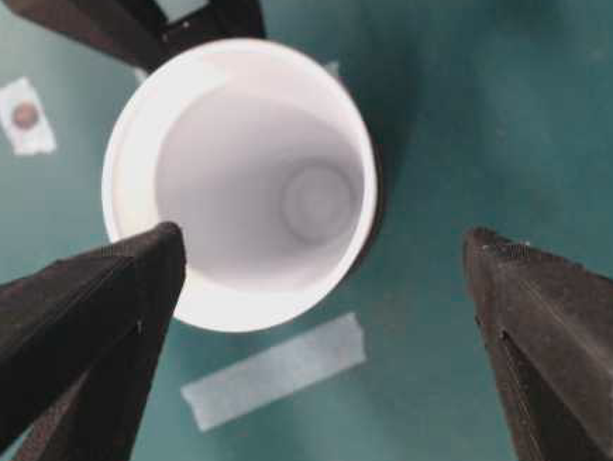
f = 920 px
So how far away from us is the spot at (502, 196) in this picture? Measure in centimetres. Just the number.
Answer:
32.4
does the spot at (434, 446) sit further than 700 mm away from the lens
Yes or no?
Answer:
No
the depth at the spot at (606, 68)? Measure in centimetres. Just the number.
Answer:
31.9
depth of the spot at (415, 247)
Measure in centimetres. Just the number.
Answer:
32.9
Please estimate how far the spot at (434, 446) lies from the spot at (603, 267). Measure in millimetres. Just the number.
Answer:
87
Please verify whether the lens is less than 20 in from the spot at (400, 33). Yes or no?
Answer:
Yes
